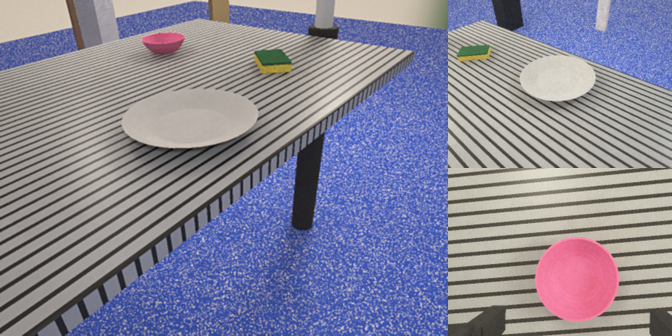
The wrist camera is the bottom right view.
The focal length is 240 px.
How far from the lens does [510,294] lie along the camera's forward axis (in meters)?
0.384

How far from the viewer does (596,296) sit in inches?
14.04

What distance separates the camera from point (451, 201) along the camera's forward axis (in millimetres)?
397

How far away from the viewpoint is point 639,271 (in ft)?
1.188

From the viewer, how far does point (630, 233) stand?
36.4 centimetres

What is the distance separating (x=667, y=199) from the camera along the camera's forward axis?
359 millimetres

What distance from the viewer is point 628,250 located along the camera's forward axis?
36.4 cm

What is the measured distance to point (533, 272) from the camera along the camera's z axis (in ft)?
1.247

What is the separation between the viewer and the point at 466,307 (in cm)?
39.1
